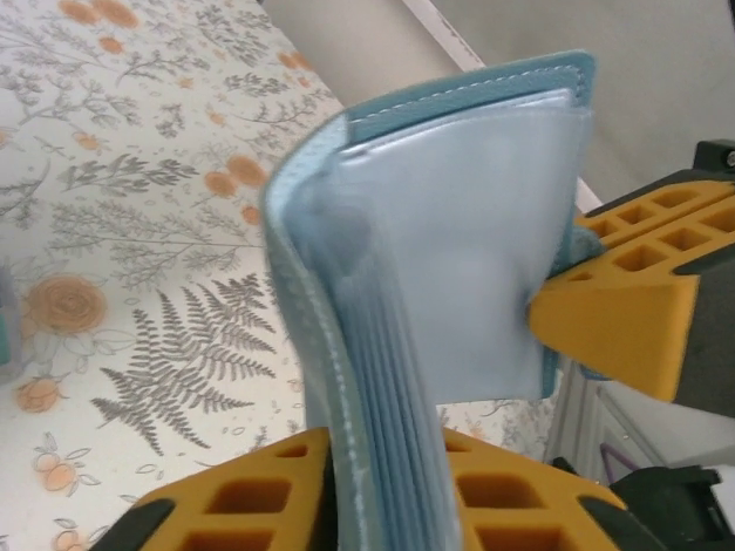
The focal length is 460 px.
what is distance of the card holder seen at (464, 230) to the camera

Roughly 11.4 cm from the viewpoint.

How far off is point (194, 466) from whoever took this picture?

Roughly 27.0 cm.

How far off is point (310, 456) from the card holder seen at (464, 230)?

Somewhere around 6.5 cm.

Looking at this photo, what's the depth of point (417, 215)?

Looks like 10.7 cm.

